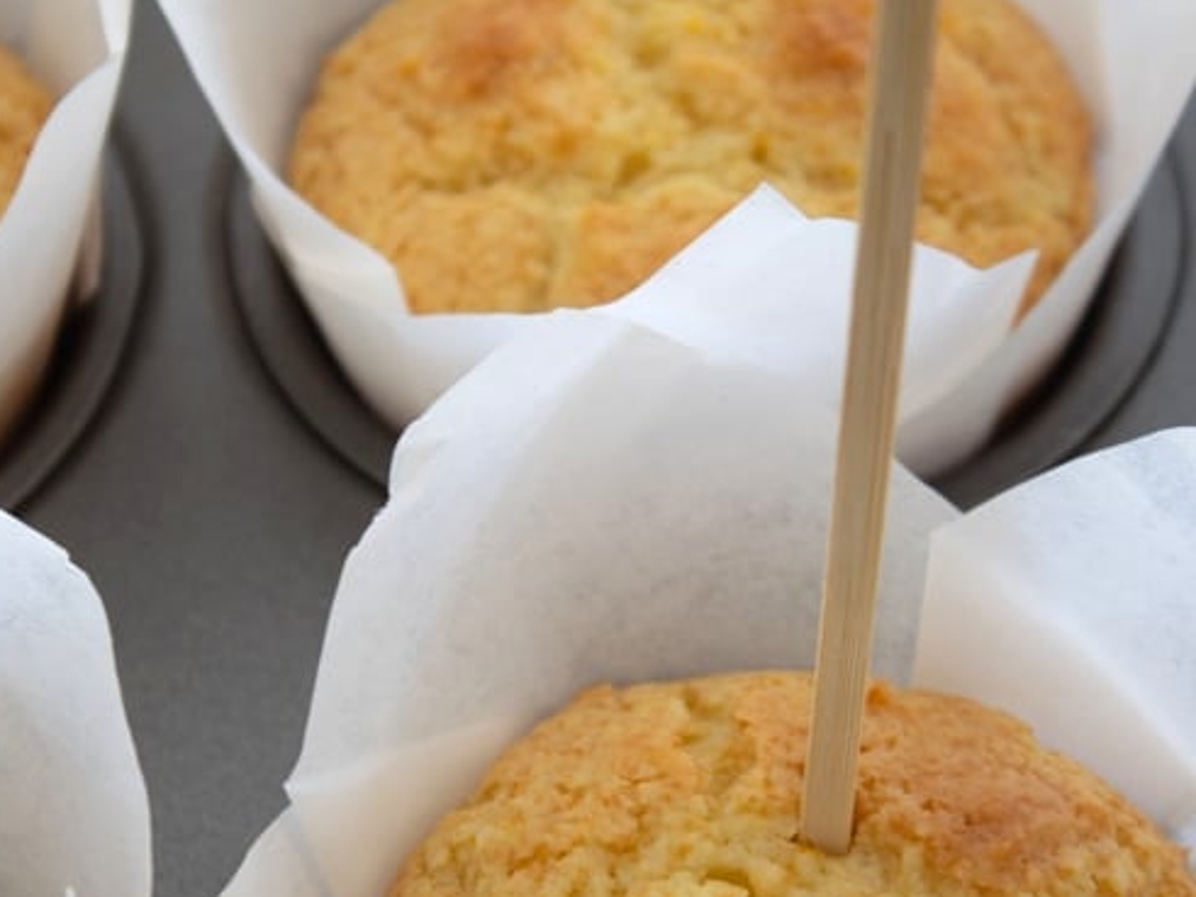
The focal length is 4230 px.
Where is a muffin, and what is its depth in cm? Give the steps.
Position in the image: (668, 96)
Endpoints: (303, 118), (1070, 81)
Apparent size = √((1070 − 303)² + (118 − 81)²) = 768 px
True size ≈ 6.5 cm
Distance from the camera = focal length × true size / apparent size = 4230 × 6.5 / 768 = 35.8 cm
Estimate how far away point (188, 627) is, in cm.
34.7
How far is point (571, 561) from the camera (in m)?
0.323
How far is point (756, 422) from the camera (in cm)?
32.0
